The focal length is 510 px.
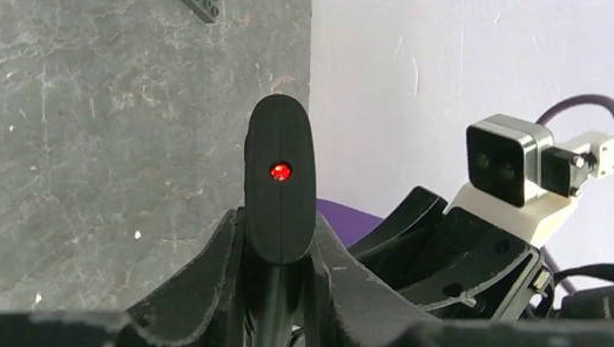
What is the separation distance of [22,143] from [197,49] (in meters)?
0.215

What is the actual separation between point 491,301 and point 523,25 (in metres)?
0.674

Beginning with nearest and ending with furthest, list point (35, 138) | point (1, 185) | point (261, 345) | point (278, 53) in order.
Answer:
point (261, 345)
point (1, 185)
point (35, 138)
point (278, 53)

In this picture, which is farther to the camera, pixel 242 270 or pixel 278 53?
pixel 278 53

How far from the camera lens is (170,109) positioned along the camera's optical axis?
406 millimetres

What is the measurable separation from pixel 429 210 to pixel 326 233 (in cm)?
17.3

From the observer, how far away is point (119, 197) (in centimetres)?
34.6

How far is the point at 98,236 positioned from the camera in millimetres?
325

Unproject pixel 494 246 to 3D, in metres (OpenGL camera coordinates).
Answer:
(0.090, -0.035, -0.249)

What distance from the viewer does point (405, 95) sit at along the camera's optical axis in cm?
84.4

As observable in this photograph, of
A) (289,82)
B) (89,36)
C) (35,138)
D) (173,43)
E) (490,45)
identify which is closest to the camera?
(35,138)

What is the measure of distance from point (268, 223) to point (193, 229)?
0.365 m

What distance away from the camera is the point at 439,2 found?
831 mm

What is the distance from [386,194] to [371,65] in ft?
0.720

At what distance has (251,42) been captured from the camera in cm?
57.2

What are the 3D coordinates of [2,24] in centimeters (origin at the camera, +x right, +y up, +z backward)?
(-15.5, 7.6, -24.6)

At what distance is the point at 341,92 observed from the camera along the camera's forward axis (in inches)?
34.27

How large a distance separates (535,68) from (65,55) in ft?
2.339

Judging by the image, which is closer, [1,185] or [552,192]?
[1,185]

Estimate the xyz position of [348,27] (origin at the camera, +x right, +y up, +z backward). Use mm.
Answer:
(70, 252, -869)

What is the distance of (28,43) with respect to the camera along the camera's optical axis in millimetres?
264

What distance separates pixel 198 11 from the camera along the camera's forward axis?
0.434m

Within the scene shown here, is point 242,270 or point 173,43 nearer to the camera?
point 242,270
